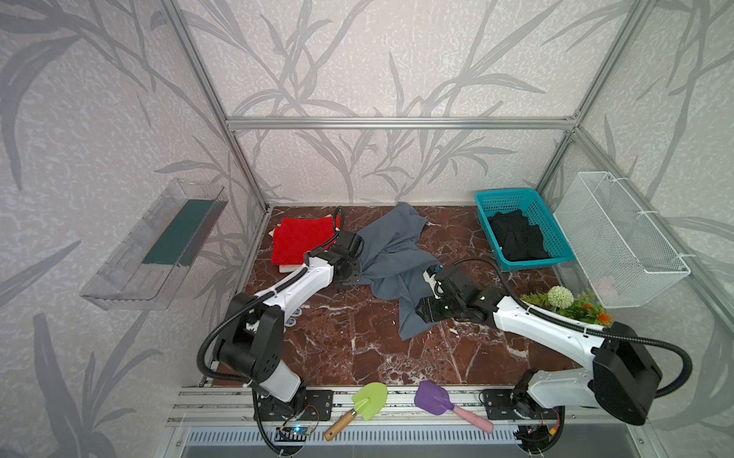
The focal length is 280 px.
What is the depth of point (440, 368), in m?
0.81
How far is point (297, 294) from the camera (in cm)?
53.1
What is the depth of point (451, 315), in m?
0.71
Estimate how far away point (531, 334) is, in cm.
53.2
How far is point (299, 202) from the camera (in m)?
1.28
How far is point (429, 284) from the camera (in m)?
0.78
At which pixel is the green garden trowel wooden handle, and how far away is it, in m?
(369, 400), 0.749 m
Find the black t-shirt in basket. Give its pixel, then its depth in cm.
(507, 231), 107.4 cm
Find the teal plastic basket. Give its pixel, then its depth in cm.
(522, 232), 110.8 cm
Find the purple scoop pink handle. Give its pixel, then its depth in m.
(432, 397), 0.750 m
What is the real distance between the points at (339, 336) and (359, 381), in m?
0.15
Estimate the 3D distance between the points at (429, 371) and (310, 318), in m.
0.40
